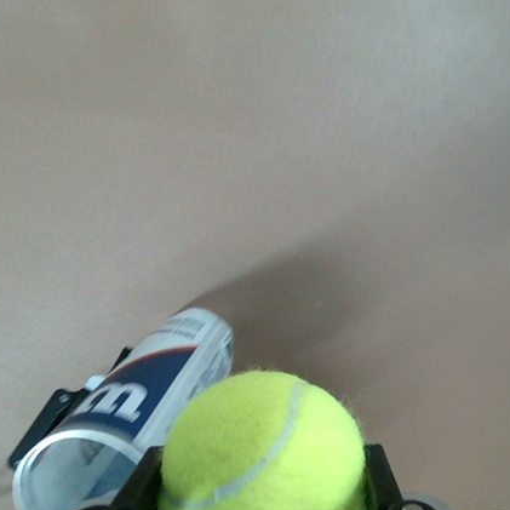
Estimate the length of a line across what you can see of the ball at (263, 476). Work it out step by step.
True span ≈ 5.6 cm
Endpoints: (162, 476), (364, 476)
Span in the image = 364 - 162 = 202 px
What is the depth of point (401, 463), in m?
0.45
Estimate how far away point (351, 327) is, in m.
0.42
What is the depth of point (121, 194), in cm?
39.8
